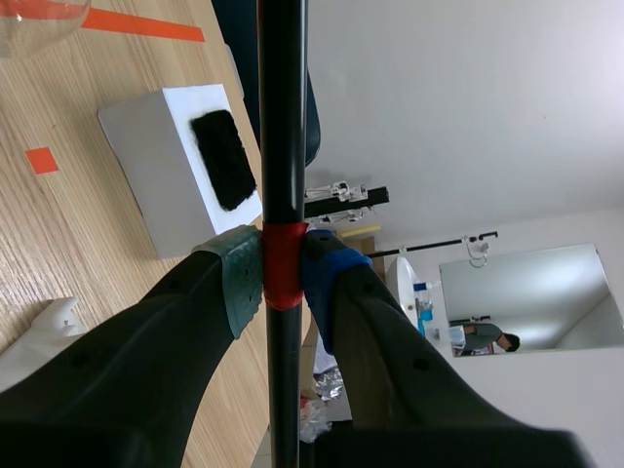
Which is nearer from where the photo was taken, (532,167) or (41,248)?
(41,248)

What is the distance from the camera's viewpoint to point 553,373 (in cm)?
232.7

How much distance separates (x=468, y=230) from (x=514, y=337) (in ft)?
2.649

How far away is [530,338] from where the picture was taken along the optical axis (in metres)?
2.578

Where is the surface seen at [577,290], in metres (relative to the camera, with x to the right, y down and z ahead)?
(1.743, 0.392, 2.533)

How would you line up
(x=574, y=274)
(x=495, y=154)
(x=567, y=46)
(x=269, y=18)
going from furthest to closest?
(x=574, y=274), (x=495, y=154), (x=567, y=46), (x=269, y=18)

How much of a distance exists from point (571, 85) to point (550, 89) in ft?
0.270

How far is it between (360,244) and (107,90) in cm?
259.9

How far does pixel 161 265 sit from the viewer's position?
40.1 cm

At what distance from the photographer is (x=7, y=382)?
0.235 m

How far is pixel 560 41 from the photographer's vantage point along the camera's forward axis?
4.699 ft

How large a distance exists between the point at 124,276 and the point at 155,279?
4.1 cm

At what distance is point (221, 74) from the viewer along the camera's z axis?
22.79 inches

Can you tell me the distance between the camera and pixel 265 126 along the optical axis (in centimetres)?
10.6

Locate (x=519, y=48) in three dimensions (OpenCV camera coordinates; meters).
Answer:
(0.780, -0.714, 1.464)

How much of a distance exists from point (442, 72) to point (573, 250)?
1793 mm

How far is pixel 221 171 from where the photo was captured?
391 mm

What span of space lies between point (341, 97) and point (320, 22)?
0.363 meters

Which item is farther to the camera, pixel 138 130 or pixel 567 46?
pixel 567 46

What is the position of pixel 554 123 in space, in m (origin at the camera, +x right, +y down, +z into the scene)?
(1.135, -0.522, 1.815)

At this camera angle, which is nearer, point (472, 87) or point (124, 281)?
point (124, 281)

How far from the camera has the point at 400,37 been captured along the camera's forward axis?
4.724ft

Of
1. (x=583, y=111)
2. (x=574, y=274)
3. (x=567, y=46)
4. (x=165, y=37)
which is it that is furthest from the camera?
(x=574, y=274)
